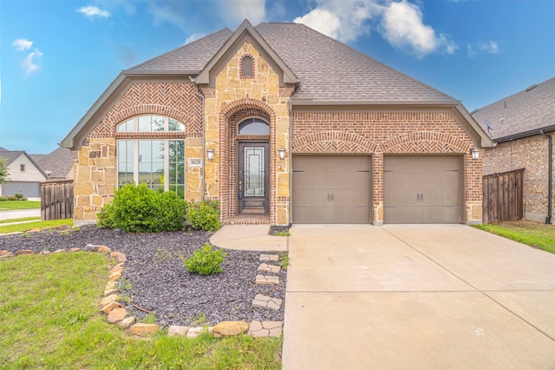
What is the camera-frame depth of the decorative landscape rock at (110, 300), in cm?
324.0
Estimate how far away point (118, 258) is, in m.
4.94
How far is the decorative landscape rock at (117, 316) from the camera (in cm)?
285.2
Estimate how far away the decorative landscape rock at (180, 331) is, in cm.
256.5
